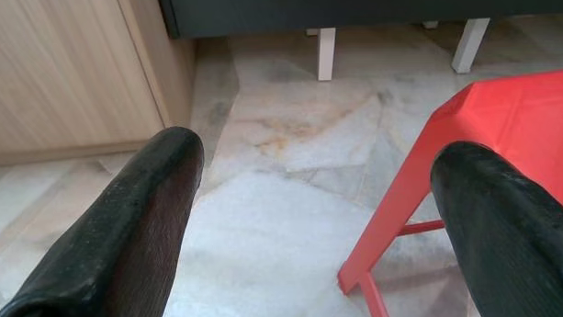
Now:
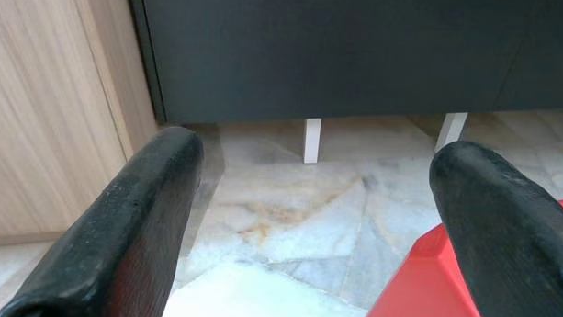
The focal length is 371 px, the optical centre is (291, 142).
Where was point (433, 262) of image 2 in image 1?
[447, 121]
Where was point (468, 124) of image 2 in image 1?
[488, 39]
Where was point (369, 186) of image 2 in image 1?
[384, 101]
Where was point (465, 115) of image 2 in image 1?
[486, 23]
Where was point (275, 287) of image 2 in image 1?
[293, 193]
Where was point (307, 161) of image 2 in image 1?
[321, 78]
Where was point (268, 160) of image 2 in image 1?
[282, 78]
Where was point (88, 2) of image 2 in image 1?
out of view
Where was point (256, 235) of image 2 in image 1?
[273, 148]
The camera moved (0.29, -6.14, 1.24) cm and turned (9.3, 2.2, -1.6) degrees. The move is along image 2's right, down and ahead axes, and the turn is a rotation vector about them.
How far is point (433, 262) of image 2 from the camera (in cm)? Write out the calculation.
Same point in image 1: (447, 121)
Lens distortion: small
Without the rotation = (447, 121) rotated by (-9.3, -2.2, 1.6) degrees = (431, 185)
Parallax in y = 185 - 262 = -77 px
Pixels from centre = 185 - 142 = 43 px
Depth = (focal length * move down - pixels from centre * move ahead) / parallax = (371 * (-6.14) - 43 * 1.24) / (-77) = (-2277.94 - 53.32) / (-77) = -2331.26 / (-77) = 30.3 cm
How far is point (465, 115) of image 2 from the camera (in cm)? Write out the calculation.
Same point in image 1: (486, 23)
Lens distortion: small
Without the rotation = (486, 23) rotated by (-9.3, -2.2, 1.6) degrees = (464, 93)
Parallax in y = 93 - 115 = -22 px
Pixels from centre = 93 - 142 = -49 px
Depth = (focal length * move down - pixels from centre * move ahead) / parallax = (371 * (-6.14) - (-49) * 1.24) / (-22) = (-2277.94 - (-60.76)) / (-22) = -2217.18 / (-22) = 100.8 cm
